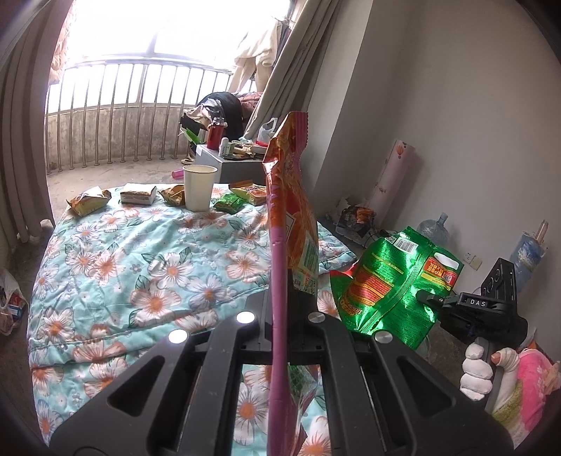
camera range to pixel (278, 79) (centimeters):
122.4
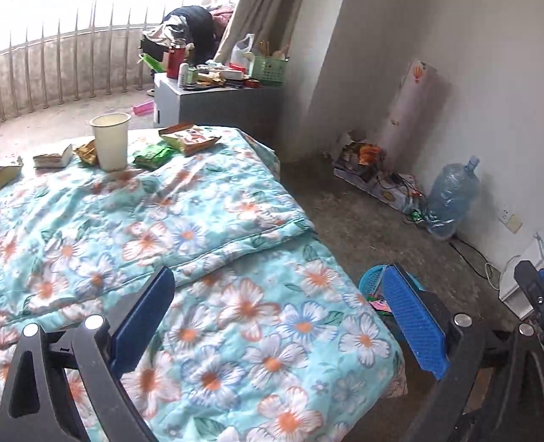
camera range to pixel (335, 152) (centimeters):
158.0
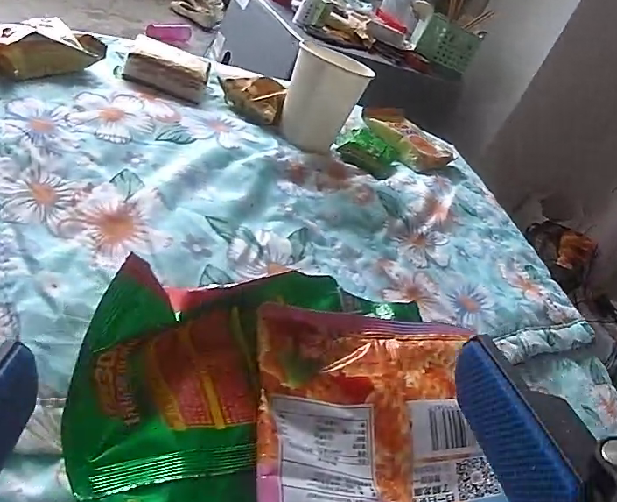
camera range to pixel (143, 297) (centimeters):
22.0
